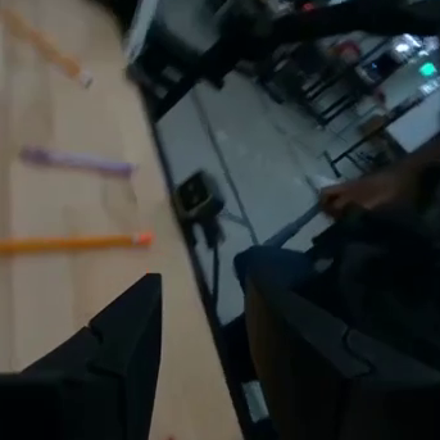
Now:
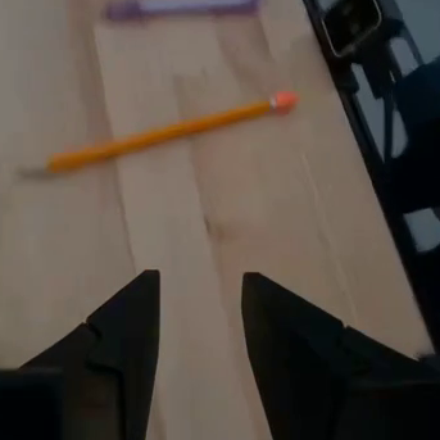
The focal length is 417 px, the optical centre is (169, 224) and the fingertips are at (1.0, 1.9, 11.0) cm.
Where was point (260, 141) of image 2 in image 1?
[122, 264]
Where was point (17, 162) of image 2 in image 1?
out of view
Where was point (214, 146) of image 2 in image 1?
[88, 261]
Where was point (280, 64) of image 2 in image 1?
[144, 215]
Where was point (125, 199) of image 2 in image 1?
[14, 286]
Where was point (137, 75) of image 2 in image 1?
[38, 200]
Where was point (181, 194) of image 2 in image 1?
[58, 290]
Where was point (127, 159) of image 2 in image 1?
[20, 258]
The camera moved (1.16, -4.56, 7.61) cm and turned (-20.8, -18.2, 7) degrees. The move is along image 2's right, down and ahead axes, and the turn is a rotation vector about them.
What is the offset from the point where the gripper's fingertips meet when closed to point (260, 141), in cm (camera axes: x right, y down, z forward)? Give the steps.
Same point in image 1: (122, 264)
Lens distortion: small
Corrected for the turn = (122, 264) rotated by (20.8, 18.2, -7) degrees = (253, 105)
Shift in y = 105 - 141 = -36 px
Pixels from centre = 105 - 224 = -119 px
Depth = (focal length * move down - pixels from centre * move ahead) / shift = (417 * (-4.56) - (-119) * 7.61) / (-36) = (-1901.52 - (-905.59)) / (-36) = -995.93 / (-36) = 27.7 cm
Right of the camera = (x - centre x) * depth / focal length = (260 - 169) * 27.7 / 417 = 6.0 cm
Down from the camera = (y - centre y) * depth / focal length = (141 - 224) * 27.7 / 417 = -5.5 cm
From the fingertips = (right, down, depth) - fingertips = (6.0, -5.5, 27.7) - (1.0, 1.9, 11.0) = (5.0, -7.4, 16.7) cm
Between the fingers? no
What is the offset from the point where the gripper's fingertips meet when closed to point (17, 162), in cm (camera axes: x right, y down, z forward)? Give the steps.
Same point in image 1: out of view, so can't triangulate
Depth by eye ≈ 21.1 cm
Right of the camera = (x - centre x) * depth / focal length = (17 - 169) * 21.1 / 417 = -7.7 cm
Down from the camera = (y - centre y) * depth / focal length = (162 - 224) * 21.1 / 417 = -3.1 cm
From the fingertips = (right, down, depth) - fingertips = (-7.7, -3.1, 21.1) - (1.0, 1.9, 11.0) = (-8.7, -5.0, 10.1) cm
Between the fingers? no
